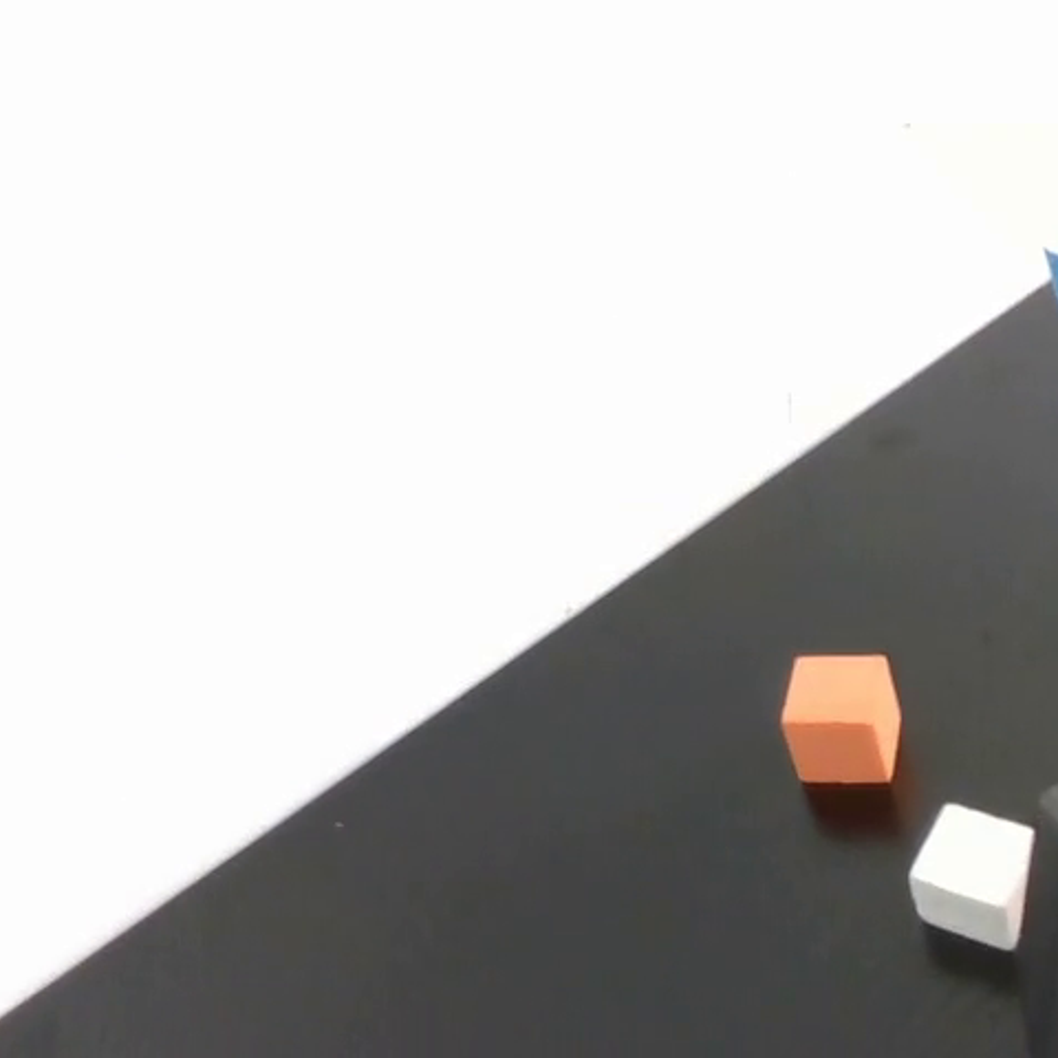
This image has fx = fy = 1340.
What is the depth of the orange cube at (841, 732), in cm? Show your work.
Physical size ~ 5.0 cm
Opposite edges: (841, 655), (841, 781)
Apparent size = 781 - 655 = 126 px
Depth = focal length * physical size / apparent size = 1340 * 5.0 / 126 = 53.2 cm
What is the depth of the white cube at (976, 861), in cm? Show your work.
Physical size ~ 4.1 cm
Opposite edges: (955, 932), (991, 816)
Apparent size = sqrt((991 - 955)**2 + (932 - 816)**2) = 121 px
Depth = focal length * physical size / apparent size = 1340 * 4.1 / 121 = 45.4 cm
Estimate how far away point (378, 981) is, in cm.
53.2
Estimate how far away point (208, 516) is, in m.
0.56
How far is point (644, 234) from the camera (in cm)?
62.8
